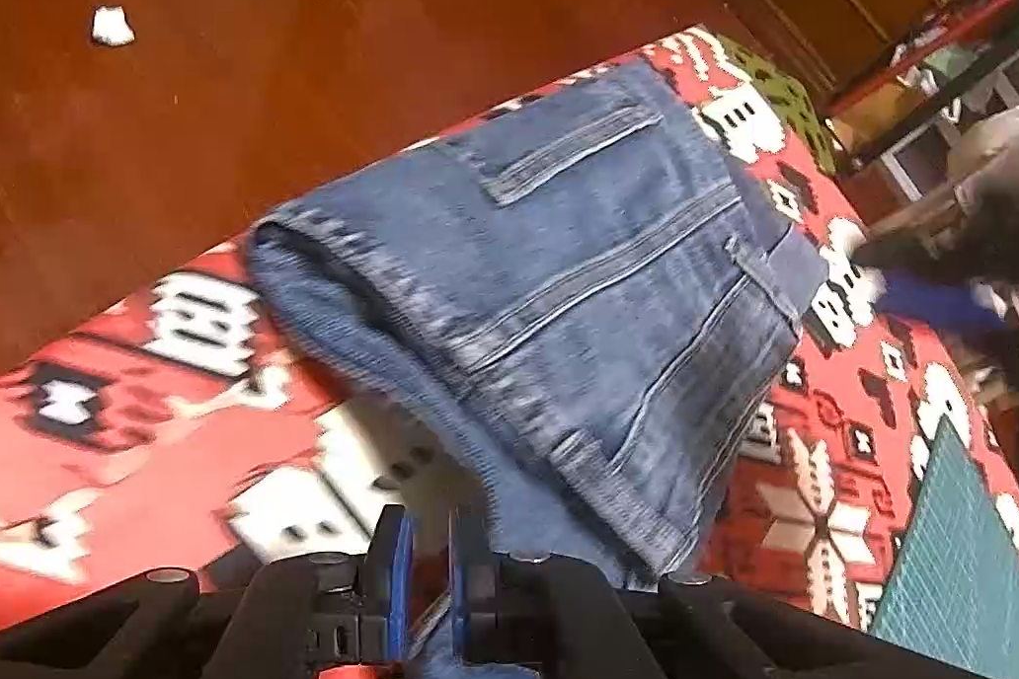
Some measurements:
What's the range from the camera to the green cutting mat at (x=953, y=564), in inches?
Approx. 14.4 in
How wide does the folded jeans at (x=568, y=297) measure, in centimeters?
Approx. 16.5 cm
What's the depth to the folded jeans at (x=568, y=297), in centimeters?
Approx. 24.3 cm
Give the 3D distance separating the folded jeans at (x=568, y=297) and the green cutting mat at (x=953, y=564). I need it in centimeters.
Approx. 34.0 cm
